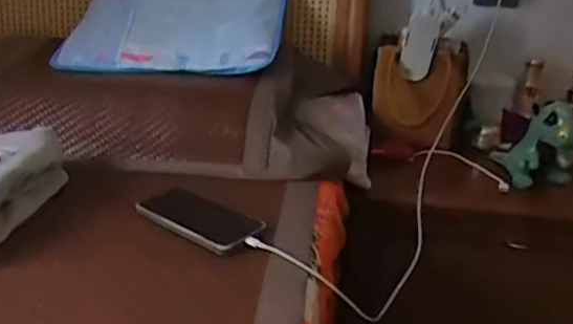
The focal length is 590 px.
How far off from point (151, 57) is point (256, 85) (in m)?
0.23

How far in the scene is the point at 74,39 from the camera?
1.05m

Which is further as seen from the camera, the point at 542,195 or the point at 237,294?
the point at 542,195

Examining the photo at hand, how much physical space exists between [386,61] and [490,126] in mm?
227

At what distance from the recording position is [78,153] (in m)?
0.88

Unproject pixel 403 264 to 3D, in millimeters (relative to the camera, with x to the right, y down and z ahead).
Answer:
(198, 174, 1014)

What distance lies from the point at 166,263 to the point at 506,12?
80.3 cm

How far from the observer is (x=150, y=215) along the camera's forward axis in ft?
2.35

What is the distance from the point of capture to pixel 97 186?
84.6 cm

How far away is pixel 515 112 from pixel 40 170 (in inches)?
29.81

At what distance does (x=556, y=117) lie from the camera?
0.91m

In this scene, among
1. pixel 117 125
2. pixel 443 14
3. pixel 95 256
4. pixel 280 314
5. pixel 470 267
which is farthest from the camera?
pixel 443 14

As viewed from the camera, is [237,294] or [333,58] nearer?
[237,294]

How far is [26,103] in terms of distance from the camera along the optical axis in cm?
89.7

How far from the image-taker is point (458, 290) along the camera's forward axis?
1044 millimetres

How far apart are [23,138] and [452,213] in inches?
25.24

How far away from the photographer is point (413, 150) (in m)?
1.06

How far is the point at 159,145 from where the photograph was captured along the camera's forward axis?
86.9cm

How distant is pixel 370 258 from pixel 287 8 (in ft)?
1.64

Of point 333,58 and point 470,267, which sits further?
point 333,58

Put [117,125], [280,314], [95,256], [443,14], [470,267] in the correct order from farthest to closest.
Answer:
[443,14]
[470,267]
[117,125]
[95,256]
[280,314]

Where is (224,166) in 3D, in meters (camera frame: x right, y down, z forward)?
(-0.088, 0.006, 0.844)

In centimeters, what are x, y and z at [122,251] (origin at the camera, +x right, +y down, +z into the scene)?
(-17.7, 9.6, 63.4)
